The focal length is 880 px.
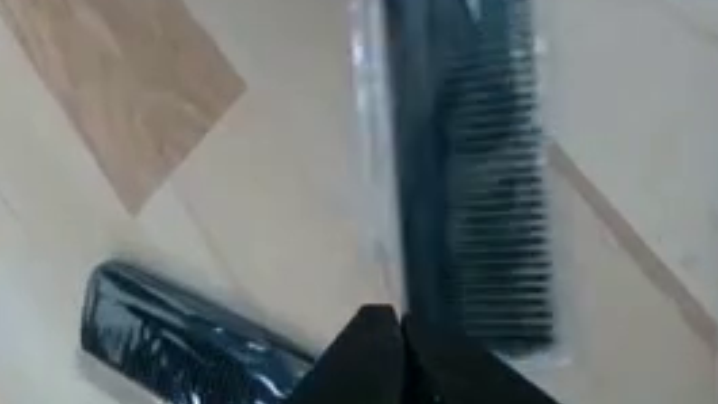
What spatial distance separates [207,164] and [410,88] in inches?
2.13

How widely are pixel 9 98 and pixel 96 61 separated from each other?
0.108 feet

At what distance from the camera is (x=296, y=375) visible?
0.638 ft

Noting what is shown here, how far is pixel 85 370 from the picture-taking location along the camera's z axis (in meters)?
0.224

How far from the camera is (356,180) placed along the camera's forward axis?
7.41 inches

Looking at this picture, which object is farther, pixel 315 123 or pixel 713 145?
pixel 315 123

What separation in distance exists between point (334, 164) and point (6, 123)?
10.3 cm

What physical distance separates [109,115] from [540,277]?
0.115m

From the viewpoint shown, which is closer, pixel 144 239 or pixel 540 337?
pixel 540 337

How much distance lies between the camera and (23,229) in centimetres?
23.4

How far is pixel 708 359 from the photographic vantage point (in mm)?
158

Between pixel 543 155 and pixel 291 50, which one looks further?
pixel 291 50

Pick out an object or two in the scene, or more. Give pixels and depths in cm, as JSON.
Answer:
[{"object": "black comb", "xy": [475, 107], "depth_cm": 17.6}]

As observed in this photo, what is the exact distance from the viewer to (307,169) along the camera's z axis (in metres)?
0.194

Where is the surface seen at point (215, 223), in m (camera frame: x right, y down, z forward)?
(-0.034, 0.005, 0.205)

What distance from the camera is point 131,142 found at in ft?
0.709

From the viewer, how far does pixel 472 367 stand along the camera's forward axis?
0.087m

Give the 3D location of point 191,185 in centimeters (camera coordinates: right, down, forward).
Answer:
(-4.0, -0.4, 20.8)
